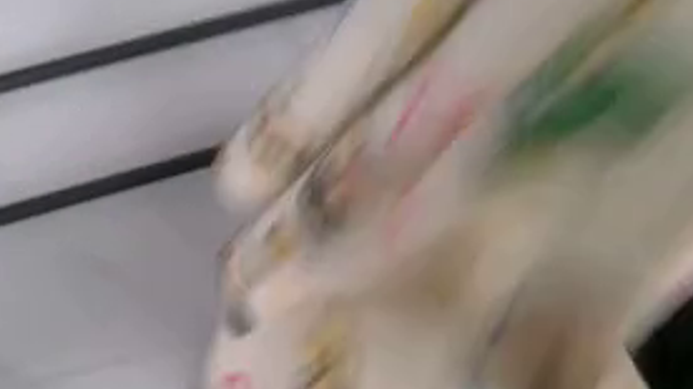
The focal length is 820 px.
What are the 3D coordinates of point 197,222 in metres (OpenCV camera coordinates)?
(-0.151, 0.028, 0.812)

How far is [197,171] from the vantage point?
831mm

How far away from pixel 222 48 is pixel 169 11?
0.245 ft

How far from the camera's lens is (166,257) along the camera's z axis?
2.602 feet

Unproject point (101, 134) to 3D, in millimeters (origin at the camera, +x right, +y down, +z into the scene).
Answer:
(-254, -63, 826)

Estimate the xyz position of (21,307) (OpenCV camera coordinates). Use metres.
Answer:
(-0.312, 0.109, 0.746)

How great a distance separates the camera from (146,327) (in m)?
0.764

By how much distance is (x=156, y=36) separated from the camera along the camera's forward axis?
0.877 meters

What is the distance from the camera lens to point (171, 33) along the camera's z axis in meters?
0.881

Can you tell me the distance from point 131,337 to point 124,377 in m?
0.039

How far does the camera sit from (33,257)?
2.511ft

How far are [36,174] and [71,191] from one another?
4.1cm

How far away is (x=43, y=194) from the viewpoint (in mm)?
791

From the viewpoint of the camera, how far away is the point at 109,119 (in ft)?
2.735

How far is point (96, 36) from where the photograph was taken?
34.08 inches
